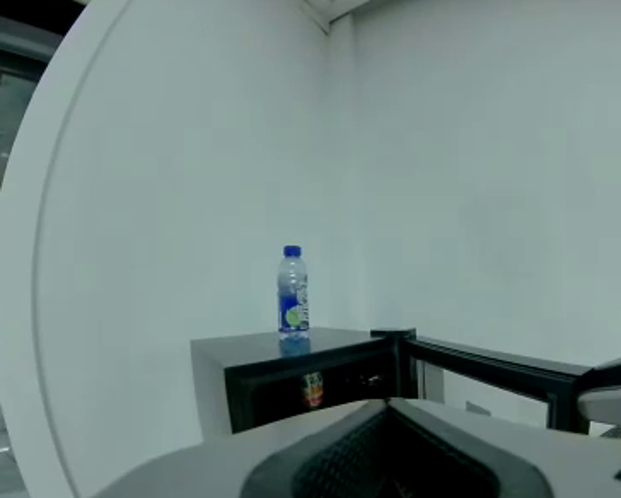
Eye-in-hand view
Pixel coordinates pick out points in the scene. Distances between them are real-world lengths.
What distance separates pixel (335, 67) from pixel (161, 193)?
I'd say 43.3 inches.

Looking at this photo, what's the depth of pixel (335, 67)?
Depth: 47.9 inches.

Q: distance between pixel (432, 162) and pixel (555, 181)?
Around 17.3 inches.

